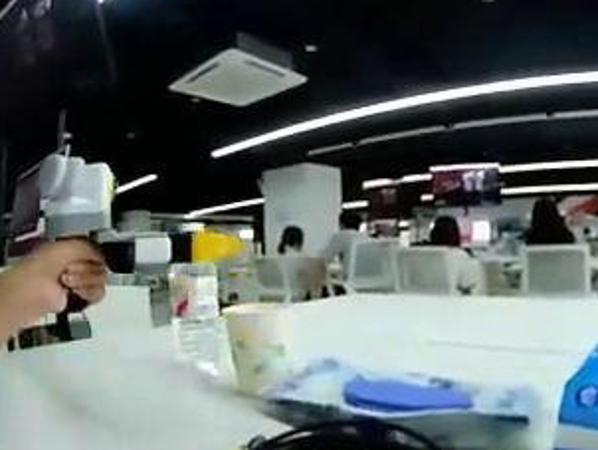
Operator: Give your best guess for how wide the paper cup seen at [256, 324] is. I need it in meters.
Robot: 0.051 m
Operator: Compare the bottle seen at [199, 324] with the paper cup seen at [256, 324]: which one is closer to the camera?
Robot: the paper cup
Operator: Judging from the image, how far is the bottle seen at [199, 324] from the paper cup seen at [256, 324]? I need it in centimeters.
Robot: 13.8 cm
